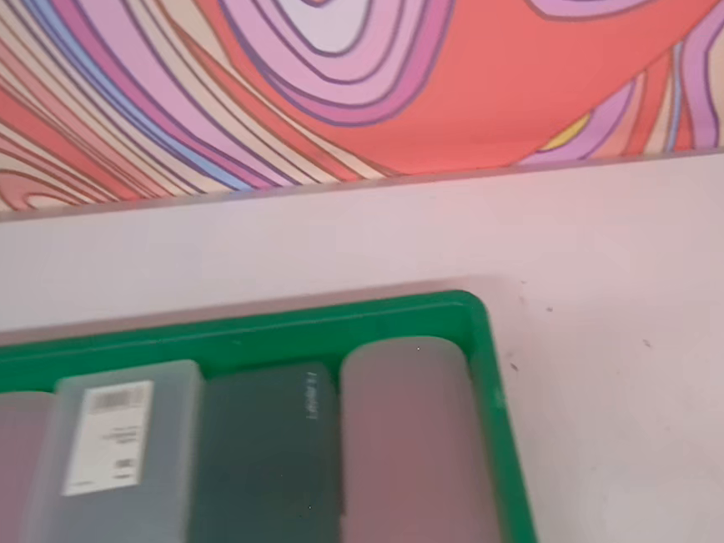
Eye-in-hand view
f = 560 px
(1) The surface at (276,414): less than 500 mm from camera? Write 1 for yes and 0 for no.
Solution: 1
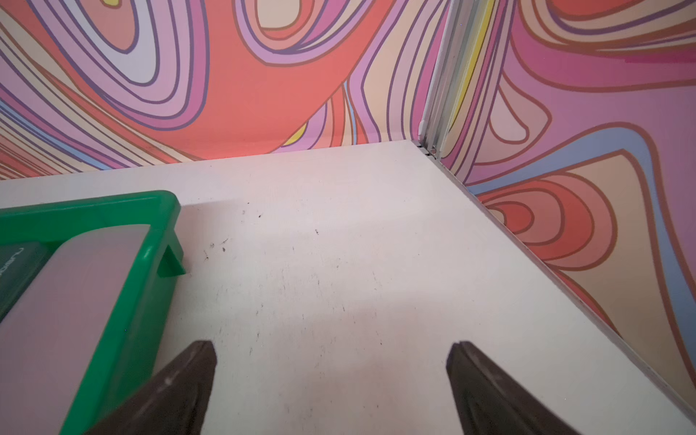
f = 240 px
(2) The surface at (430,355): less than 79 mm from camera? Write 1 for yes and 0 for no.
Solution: 0
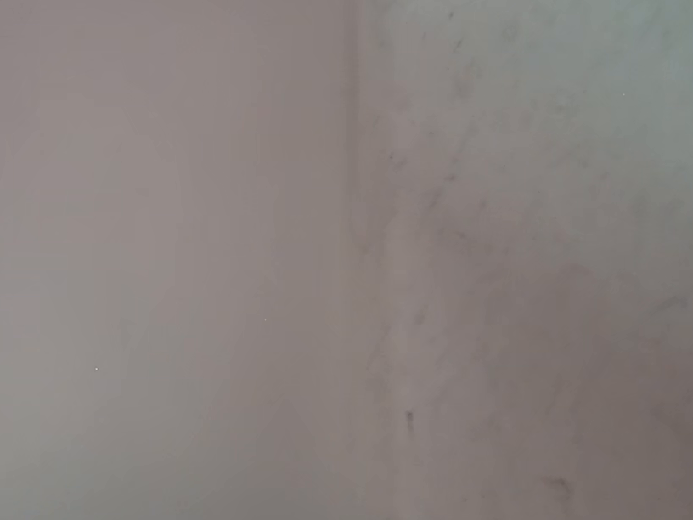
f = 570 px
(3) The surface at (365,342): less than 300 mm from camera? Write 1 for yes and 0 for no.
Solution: 1
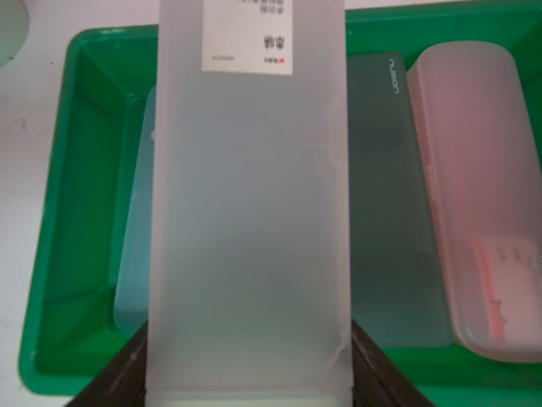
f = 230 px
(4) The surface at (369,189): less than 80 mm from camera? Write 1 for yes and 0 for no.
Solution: 0
